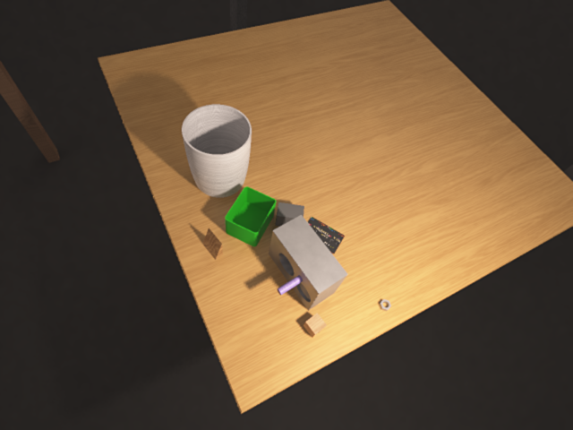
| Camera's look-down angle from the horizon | 59° |
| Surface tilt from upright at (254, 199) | 0° |
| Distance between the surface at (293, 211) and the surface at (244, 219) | 11 cm |
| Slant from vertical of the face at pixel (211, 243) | 20° |
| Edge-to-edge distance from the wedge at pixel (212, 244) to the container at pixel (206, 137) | 10 cm |
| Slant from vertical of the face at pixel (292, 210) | 90° |
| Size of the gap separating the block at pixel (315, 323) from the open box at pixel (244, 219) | 19 cm |
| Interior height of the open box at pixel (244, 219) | 6 cm |
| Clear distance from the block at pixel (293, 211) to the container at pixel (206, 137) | 9 cm |
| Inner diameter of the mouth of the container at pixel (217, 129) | 13 cm |
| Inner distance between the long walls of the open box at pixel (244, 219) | 7 cm |
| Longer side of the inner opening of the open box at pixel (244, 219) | 9 cm |
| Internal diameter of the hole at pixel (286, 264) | 5 cm |
